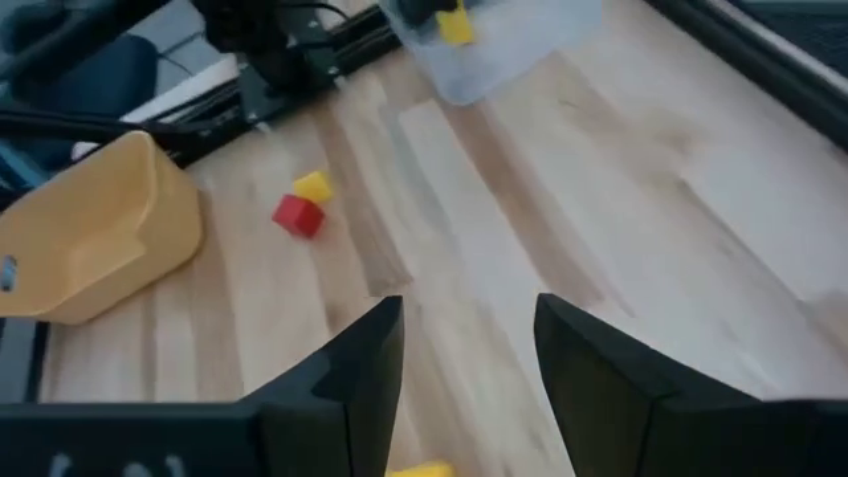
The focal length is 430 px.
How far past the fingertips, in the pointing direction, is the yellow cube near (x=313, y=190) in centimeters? 32.2 cm
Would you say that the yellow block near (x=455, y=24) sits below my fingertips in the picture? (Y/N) N
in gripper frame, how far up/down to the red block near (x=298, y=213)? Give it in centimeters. 6.1 cm down
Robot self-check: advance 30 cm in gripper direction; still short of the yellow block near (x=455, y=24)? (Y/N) Y
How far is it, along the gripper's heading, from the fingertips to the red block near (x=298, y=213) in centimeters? 28.8 cm
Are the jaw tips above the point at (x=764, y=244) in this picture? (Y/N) N
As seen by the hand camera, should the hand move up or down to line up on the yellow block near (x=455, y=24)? up
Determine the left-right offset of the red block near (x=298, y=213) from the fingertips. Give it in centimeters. 13.5 cm to the left
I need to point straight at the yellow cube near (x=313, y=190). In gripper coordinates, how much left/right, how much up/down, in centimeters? 12.9 cm to the left, 4.6 cm down
